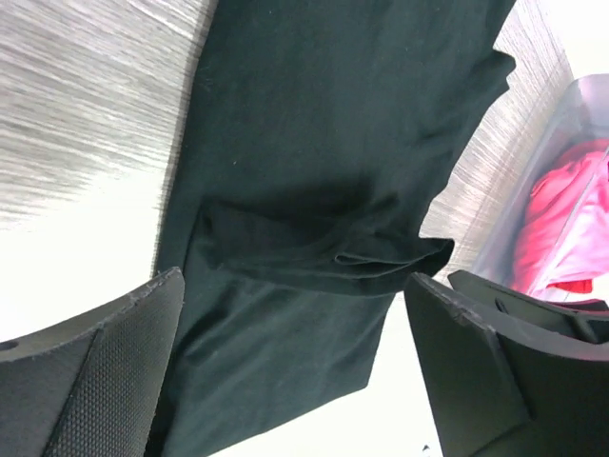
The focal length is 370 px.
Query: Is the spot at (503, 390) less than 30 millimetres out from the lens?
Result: No
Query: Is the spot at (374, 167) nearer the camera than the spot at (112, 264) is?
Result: No
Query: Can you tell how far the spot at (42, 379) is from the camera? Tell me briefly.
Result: 65 millimetres, roughly.
